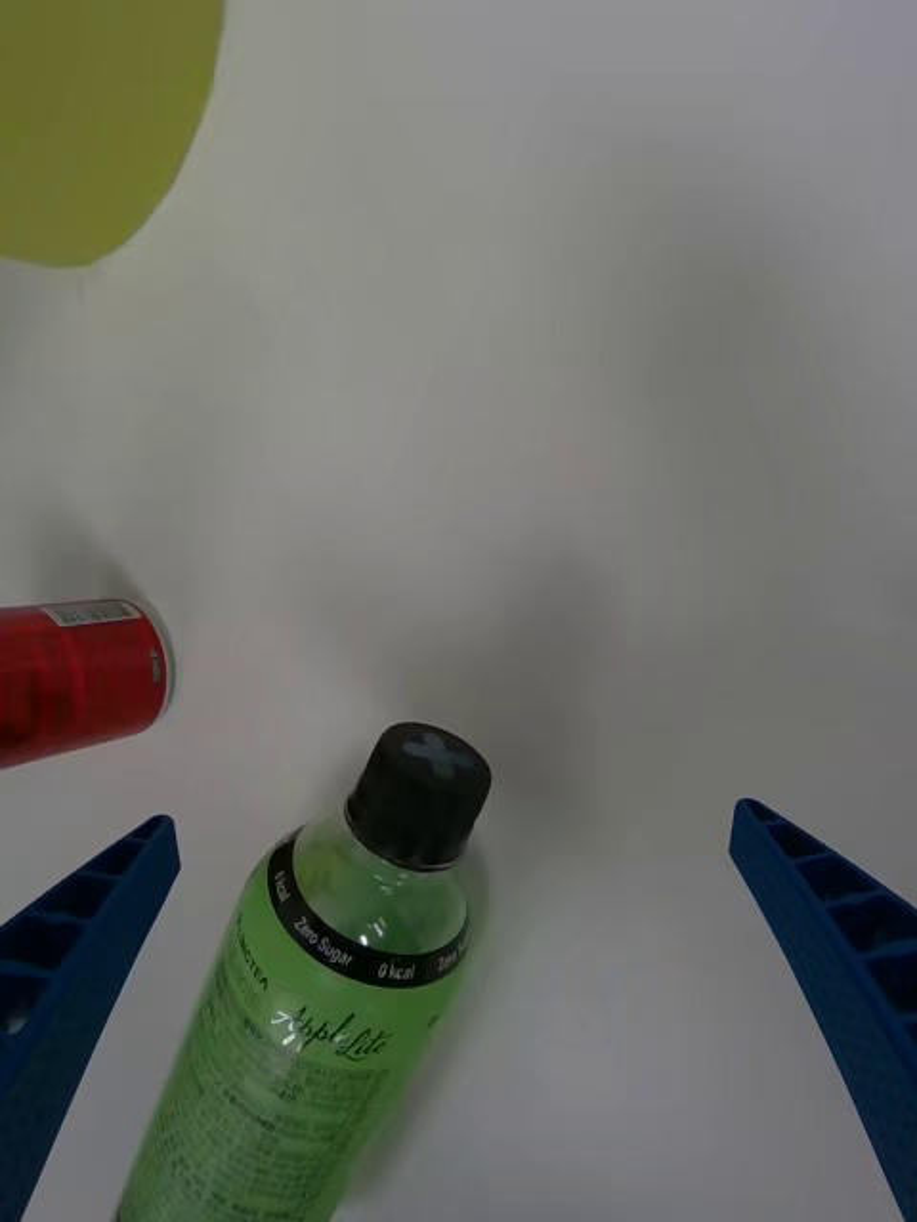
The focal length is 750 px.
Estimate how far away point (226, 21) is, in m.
0.237
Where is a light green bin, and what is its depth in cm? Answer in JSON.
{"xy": [94, 115], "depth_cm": 22.1}
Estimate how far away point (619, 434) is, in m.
0.186
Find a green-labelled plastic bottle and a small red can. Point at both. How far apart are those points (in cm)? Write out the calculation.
Green-labelled plastic bottle: at (325, 993), depth ≈ 17.0 cm
Small red can: at (79, 678), depth ≈ 24.3 cm
Difference across the image ≈ 11.4 cm
Depth difference = 24.3 − 17.0 = 7.3 cm
Distance = √(difference across the image² + depth difference²) = √(11.4² + 7.3²) = 13.5 cm
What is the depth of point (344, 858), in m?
0.184
